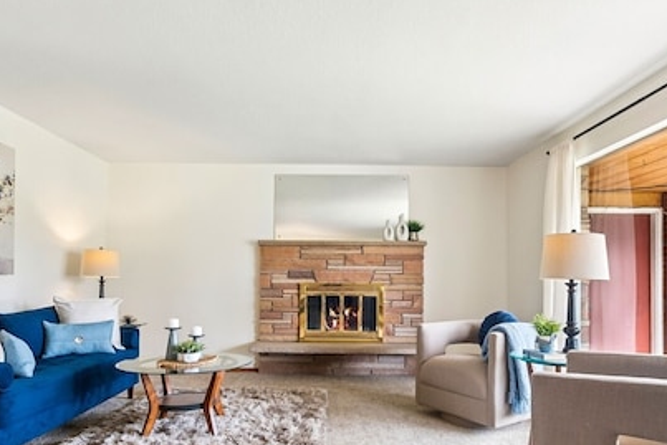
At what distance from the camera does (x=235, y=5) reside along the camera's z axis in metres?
2.48

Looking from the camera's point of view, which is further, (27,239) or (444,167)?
(444,167)

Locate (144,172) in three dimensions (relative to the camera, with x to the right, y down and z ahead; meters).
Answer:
(-2.23, -0.56, 5.80)

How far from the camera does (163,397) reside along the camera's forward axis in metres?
3.39

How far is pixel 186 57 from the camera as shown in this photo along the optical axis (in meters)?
3.06

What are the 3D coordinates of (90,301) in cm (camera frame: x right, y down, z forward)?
(-213, 71, 419)

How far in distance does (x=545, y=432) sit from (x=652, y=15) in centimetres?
211

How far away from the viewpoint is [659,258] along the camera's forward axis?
444cm

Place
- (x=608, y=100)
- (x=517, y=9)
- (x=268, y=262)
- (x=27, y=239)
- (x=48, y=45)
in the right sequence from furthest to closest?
1. (x=268, y=262)
2. (x=27, y=239)
3. (x=608, y=100)
4. (x=48, y=45)
5. (x=517, y=9)

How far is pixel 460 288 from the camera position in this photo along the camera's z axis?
570 cm

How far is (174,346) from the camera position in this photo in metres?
3.33

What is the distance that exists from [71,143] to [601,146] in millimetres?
4893

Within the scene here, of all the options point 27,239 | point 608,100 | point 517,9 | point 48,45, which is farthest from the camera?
point 27,239

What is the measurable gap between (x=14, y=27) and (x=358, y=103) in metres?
2.21

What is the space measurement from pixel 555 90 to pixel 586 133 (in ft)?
2.22

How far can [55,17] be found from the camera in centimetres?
262

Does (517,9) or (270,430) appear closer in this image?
(517,9)

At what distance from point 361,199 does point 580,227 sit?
2482 mm

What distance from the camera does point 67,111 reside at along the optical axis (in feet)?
13.4

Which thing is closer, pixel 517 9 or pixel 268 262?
pixel 517 9

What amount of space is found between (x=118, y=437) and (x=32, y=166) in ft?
8.79

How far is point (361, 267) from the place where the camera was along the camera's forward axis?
5.61 meters

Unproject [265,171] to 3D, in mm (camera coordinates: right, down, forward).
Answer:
(-800, -582, 5801)
